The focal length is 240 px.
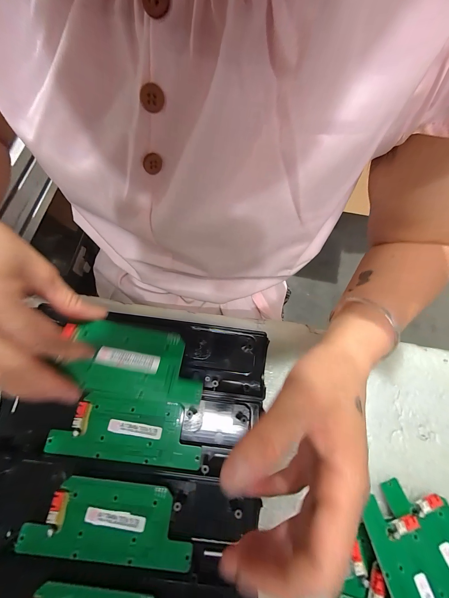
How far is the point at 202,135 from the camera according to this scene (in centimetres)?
12.4

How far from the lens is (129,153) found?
0.434 ft

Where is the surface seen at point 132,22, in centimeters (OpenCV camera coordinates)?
(-4.2, -12.5, 10.8)

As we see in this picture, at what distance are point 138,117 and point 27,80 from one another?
66 millimetres

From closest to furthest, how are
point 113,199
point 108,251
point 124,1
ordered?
point 124,1 < point 113,199 < point 108,251

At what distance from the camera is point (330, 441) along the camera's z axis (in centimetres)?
12.4

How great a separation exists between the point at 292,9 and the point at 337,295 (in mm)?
1164

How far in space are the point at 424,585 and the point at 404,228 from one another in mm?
291

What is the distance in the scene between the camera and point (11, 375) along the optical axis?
5.96 inches

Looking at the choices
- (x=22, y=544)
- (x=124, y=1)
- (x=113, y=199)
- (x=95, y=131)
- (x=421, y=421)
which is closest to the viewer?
(x=124, y=1)

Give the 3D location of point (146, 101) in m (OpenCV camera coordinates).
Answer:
(-0.038, -0.096, 0.116)

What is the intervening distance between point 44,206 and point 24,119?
0.336 metres

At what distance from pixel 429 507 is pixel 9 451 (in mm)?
379

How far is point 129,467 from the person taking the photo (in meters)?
0.213

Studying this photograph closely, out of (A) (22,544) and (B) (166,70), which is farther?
(A) (22,544)

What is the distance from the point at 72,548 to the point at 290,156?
1.059 feet

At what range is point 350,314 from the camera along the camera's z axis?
19.3 centimetres

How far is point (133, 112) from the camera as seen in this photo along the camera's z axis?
12.2cm

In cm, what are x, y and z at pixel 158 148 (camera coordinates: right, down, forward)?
(-3.7, -8.5, 13.4)

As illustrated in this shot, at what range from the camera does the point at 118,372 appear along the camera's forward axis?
0.195 m

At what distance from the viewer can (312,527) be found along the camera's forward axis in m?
0.116

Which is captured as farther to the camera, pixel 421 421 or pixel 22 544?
pixel 421 421

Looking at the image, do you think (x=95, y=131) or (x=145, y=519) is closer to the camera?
(x=95, y=131)
